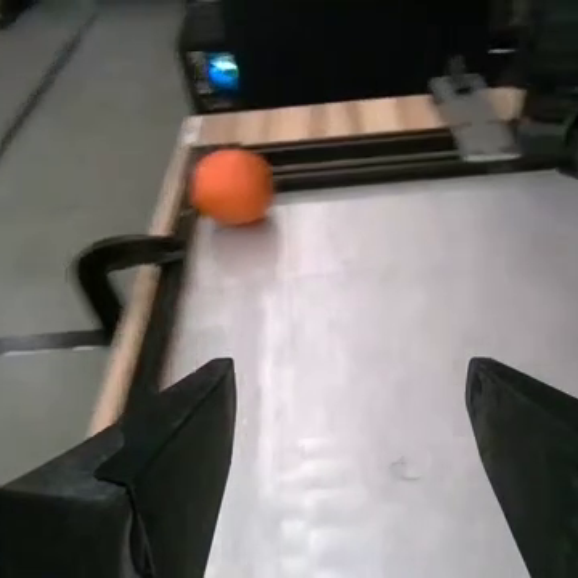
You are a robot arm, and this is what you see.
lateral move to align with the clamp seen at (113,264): left by 178 mm
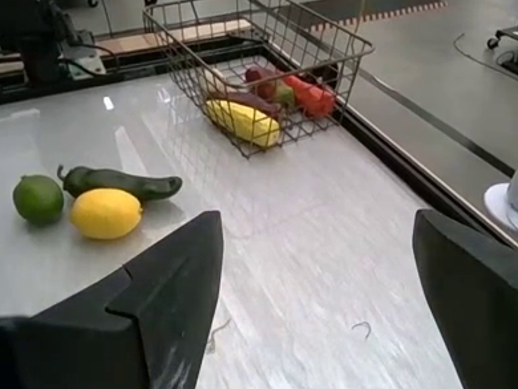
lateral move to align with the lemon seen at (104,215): left by 184 mm
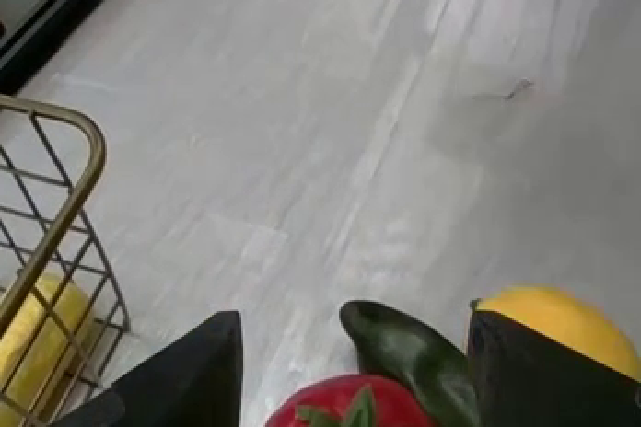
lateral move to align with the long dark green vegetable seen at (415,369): right by 34 mm
